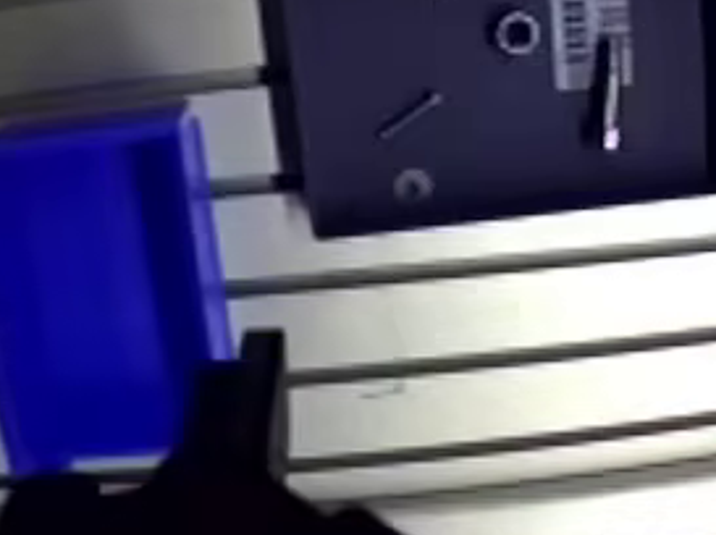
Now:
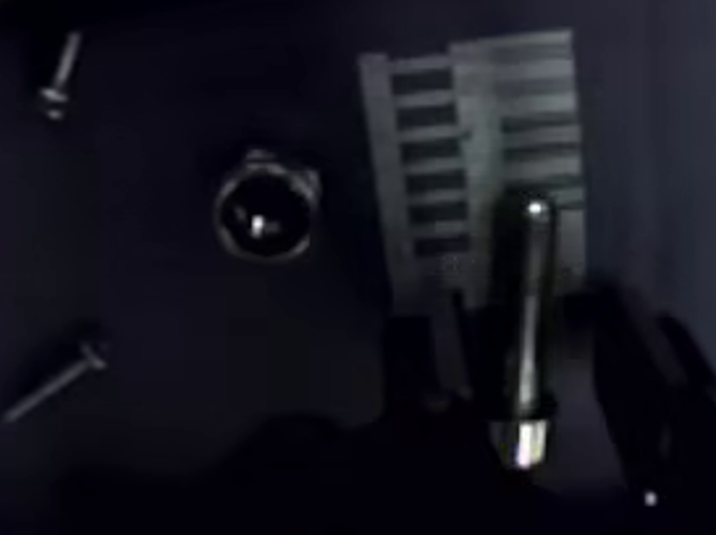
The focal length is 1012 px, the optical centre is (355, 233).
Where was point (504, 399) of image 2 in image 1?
[602, 120]
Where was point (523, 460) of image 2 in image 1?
[608, 145]
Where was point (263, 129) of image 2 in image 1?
[513, 4]
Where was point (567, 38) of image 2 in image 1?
out of view
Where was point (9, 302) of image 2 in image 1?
[395, 77]
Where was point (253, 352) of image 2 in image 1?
[498, 104]
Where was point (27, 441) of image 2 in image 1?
[387, 151]
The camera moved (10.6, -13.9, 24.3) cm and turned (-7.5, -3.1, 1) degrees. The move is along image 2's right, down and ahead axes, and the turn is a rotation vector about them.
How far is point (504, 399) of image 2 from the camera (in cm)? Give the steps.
Match in image 1: (602, 120)
Lens distortion: small
Corrected for the turn = (602, 120) rotated by (7.5, 3.1, -1) degrees = (664, -25)
Disparity in y = -25 - 399 = -424 px
Pixels from centre = -25 - 233 = -258 px
Depth = (focal length * move down - pixels from centre * move ahead) / disparity = (1012 * (-13.9) - (-258) * 24.3) / (-424) = (-14066.8 - (-6269.4)) / (-424) = -7797.4 / (-424) = 18.4 cm
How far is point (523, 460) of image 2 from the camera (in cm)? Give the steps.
Match in image 1: (608, 145)
Lens distortion: too large to triangulate
Estimated depth ~ 18.1 cm
